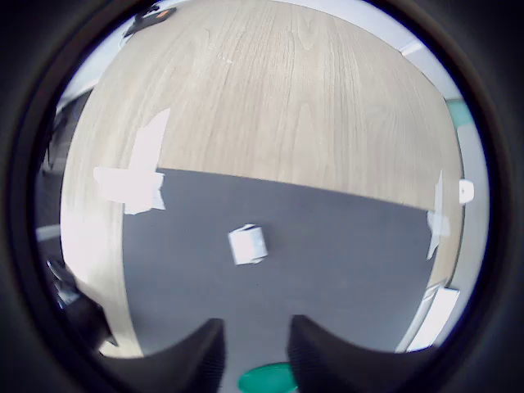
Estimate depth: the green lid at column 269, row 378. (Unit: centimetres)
The depth of the green lid at column 269, row 378 is 18.4 centimeters.
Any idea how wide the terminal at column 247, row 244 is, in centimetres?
The width across the terminal at column 247, row 244 works out to 2.6 centimeters.
